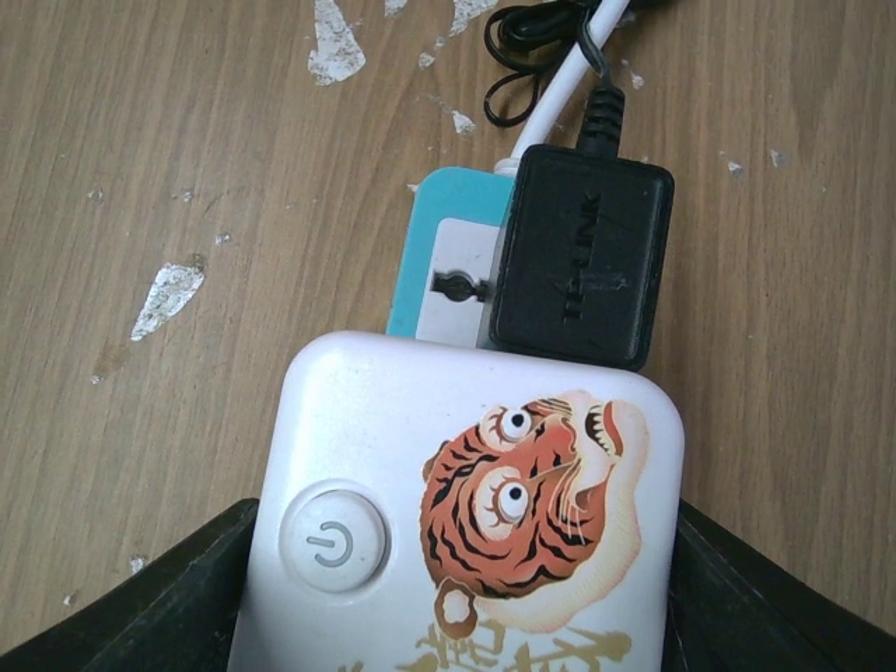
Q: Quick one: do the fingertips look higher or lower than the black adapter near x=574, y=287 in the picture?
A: lower
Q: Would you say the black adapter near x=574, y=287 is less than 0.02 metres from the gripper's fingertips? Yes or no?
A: no
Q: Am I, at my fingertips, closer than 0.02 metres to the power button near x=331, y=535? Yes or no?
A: no
